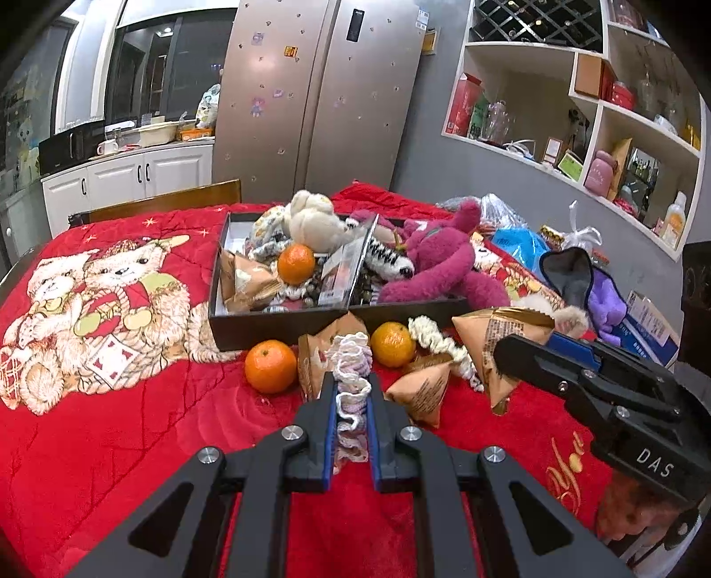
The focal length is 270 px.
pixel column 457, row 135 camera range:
36.9 inches.
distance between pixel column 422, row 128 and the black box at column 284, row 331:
52.5 inches.
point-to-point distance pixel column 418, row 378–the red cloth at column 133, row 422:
8.2 inches.
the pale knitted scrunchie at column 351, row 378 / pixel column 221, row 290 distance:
7.7 inches.
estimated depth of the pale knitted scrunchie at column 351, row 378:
4.3 inches.
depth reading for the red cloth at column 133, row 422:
5.4 inches.
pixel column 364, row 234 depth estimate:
8.3 inches.
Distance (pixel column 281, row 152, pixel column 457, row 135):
30.9 inches.
